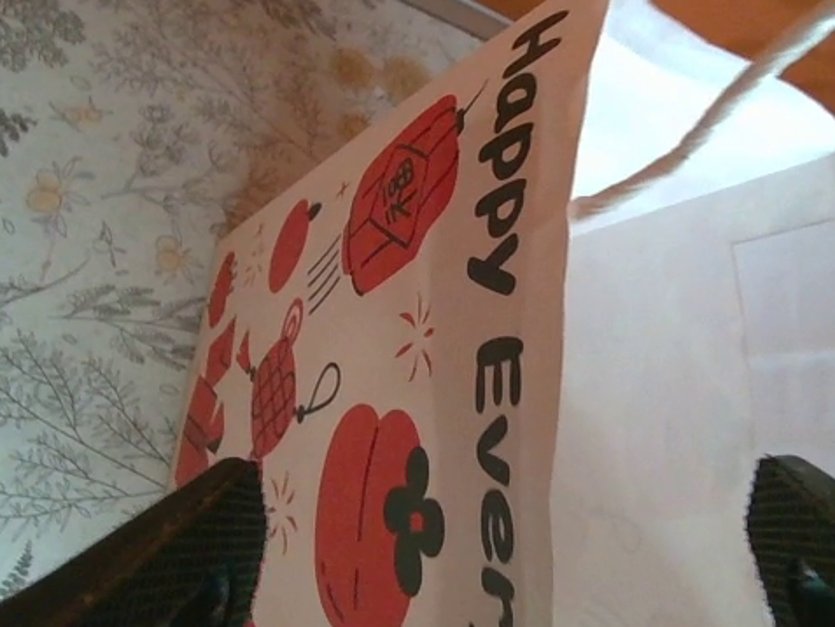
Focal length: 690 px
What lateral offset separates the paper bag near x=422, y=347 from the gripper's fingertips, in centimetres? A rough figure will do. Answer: It's 2 cm left.
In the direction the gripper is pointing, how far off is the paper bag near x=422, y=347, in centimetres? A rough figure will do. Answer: The paper bag near x=422, y=347 is 6 cm ahead.
